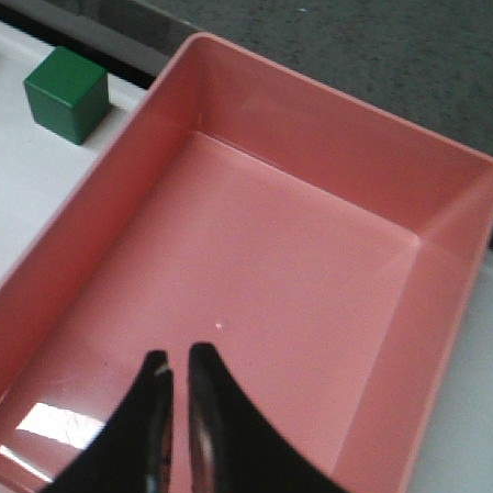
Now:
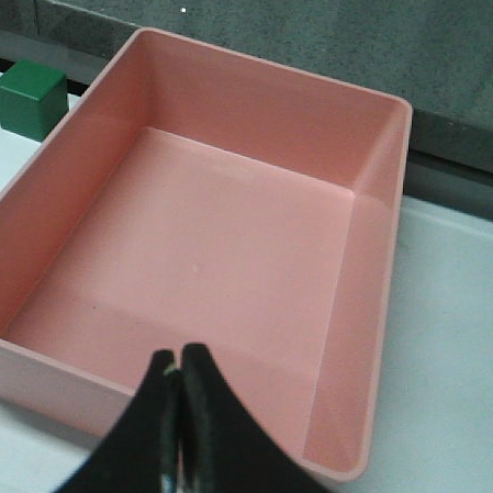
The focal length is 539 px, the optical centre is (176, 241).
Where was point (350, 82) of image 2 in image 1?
[441, 126]
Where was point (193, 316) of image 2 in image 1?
hidden
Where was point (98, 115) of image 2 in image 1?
[131, 150]
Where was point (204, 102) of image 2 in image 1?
[261, 120]
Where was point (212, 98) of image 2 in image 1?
[270, 118]
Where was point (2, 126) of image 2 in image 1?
[36, 121]
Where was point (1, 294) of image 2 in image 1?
[9, 357]
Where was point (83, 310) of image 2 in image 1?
[97, 366]
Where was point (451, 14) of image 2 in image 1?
out of view
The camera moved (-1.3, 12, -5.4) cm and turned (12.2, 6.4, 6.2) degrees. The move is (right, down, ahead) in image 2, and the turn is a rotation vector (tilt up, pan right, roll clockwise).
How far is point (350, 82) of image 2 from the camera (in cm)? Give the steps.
In image 1: (441, 126)
Lens distortion: small
Without the rotation = (441, 126) rotated by (-12.2, -6.4, -6.2) degrees = (357, 222)
Parallax in y = 222 − 82 = 140 px
Pixels from centre = 222 − 241 = -19 px
Depth = (focal length × move down − pixels from centre × move ahead) / parallax = (539 × 12 − (-19) × (-5.4)) / 140 = (6468 − 102.6) / 140 = 6365.4 / 140 = 45.5 cm
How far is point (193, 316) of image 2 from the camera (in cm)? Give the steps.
In image 1: hidden, so can't triangulate
Depth ≈ 40.1 cm
